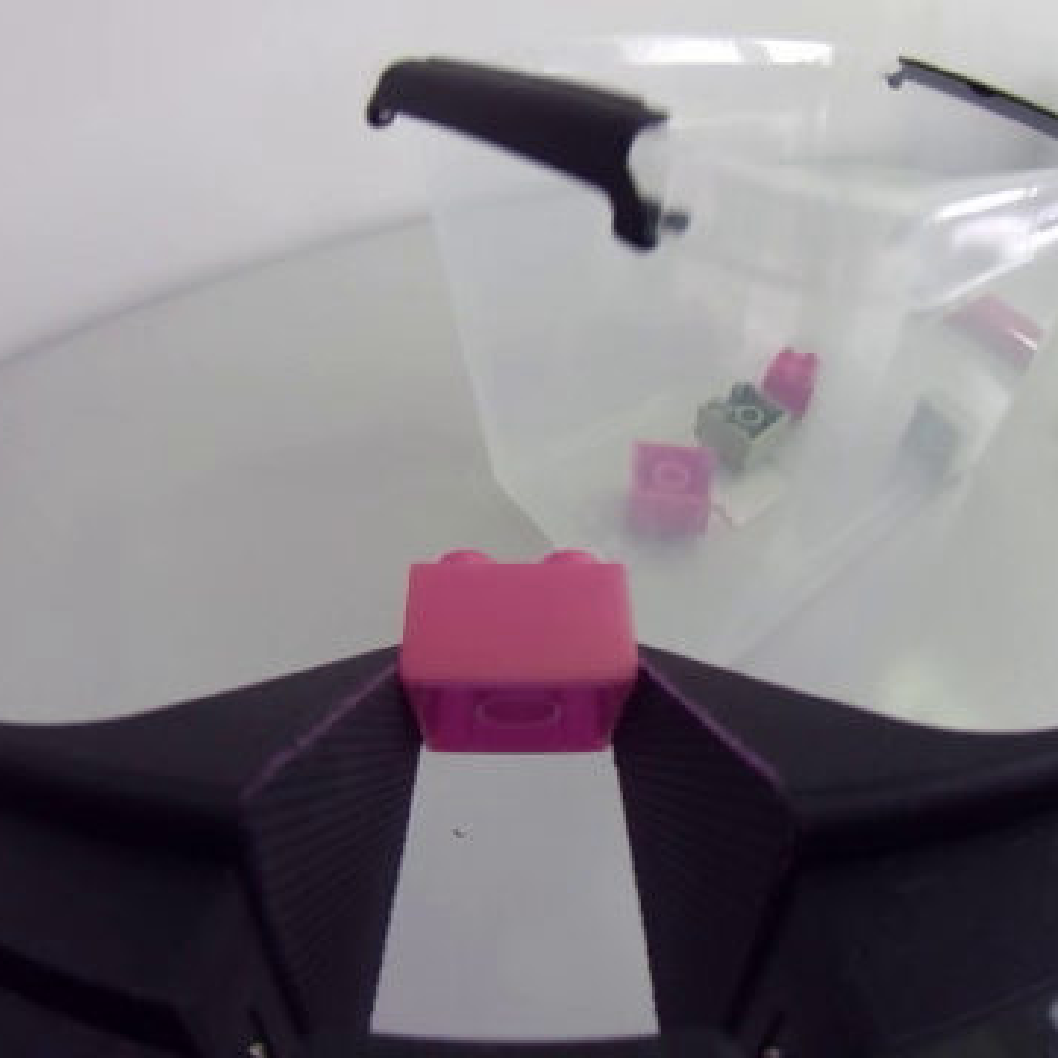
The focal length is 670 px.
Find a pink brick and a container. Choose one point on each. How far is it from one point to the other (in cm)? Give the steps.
Pink brick: pixel (521, 630), depth: about 9.1 cm
Container: pixel (724, 204), depth: about 8.9 cm
Offset in the image plane: about 6.9 cm
Depth offset = 9.1 - 8.9 = 0.2 cm
Distance = sqrt(offset in the image plane^2 + depth offset^2) = sqrt(6.9^2 + 0.2^2) = 6.9 cm
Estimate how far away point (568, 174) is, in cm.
10.6
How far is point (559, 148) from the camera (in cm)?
10.6
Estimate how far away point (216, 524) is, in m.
0.281
